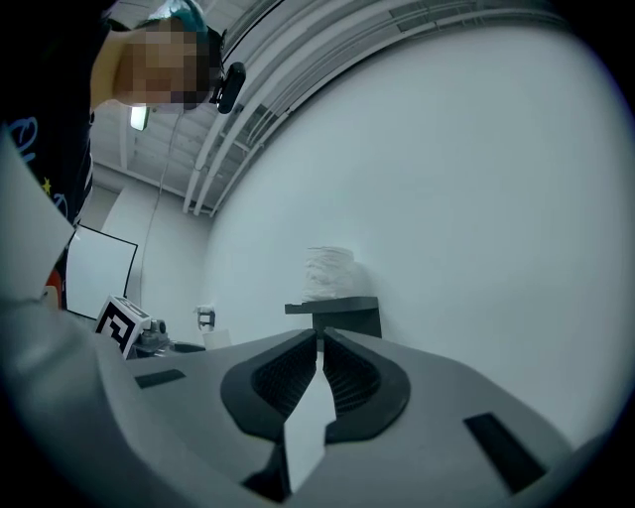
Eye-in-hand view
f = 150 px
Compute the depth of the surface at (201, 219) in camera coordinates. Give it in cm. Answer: 207.5 centimeters
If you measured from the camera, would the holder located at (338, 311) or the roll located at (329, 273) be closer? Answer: the holder
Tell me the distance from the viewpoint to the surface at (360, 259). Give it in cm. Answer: 31.8 centimeters
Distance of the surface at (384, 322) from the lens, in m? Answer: 0.248 meters
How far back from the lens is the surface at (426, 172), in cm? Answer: 26.1 centimeters
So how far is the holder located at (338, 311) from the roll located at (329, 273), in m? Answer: 0.066 meters
